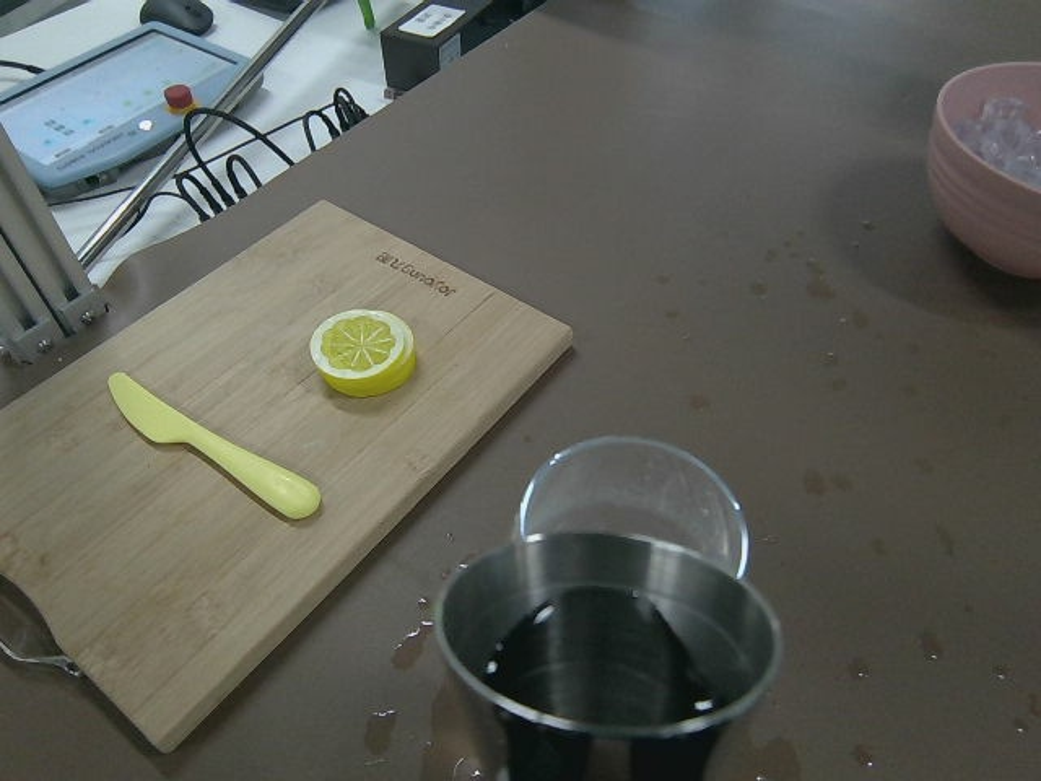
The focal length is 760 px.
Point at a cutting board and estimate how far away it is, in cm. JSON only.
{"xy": [326, 555], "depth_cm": 39.5}
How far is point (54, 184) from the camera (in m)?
0.763
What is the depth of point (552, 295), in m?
0.548
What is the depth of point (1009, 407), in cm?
48.2
